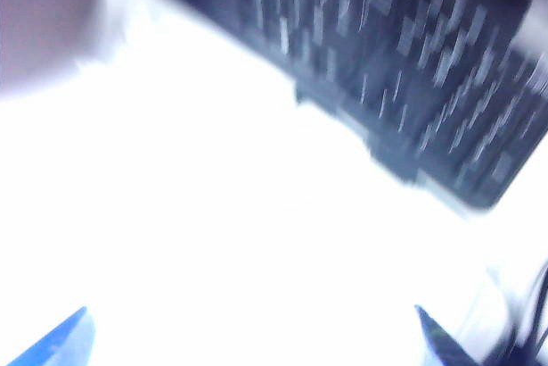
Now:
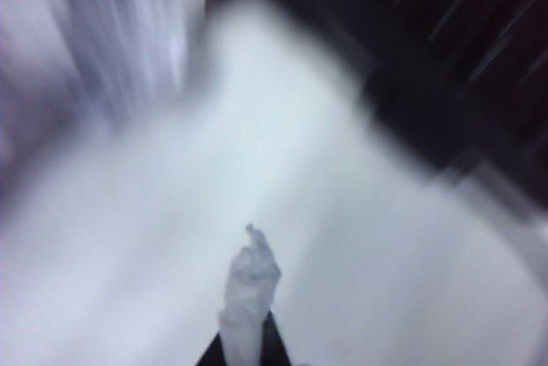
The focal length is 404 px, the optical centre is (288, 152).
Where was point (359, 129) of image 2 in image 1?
[365, 166]
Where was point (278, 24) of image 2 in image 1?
[325, 112]
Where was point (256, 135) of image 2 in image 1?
[311, 166]
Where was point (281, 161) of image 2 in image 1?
[323, 180]
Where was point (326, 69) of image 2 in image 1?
[348, 134]
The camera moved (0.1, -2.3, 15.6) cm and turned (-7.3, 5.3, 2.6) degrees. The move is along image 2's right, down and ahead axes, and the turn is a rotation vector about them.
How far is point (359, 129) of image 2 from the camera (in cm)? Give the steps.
Match in image 1: (365, 166)
Lens distortion: small
Corrected for the turn = (365, 166) rotated by (7.3, -5.3, -2.6) degrees = (326, 112)
Shift in x = 326 − 359 = -33 px
Pixels from centre = 326 − 288 = 38 px
Depth = (focal length × move right − pixels from centre × move ahead) ÷ shift = (404 × 0.1 − 38 × 15.6) ÷ (-33) = (40.4 − 592.8) ÷ (-33) = -552.4 ÷ (-33) = 16.7 cm
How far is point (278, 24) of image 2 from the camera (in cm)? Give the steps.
Match in image 1: (325, 112)
Lens distortion: small
Corrected for the turn = (325, 112) rotated by (7.3, -5.3, -2.6) degrees = (285, 58)
Shift in y = 58 − 24 = 34 px
Pixels from centre = 58 − 152 = -94 px
Depth = (focal length × move down − pixels from centre × move ahead) ÷ shift = (404 × (-2.3) − (-94) × 15.6) ÷ 34 = (-929.2 − (-1466.4)) ÷ 34 = 537.2 ÷ 34 = 15.8 cm
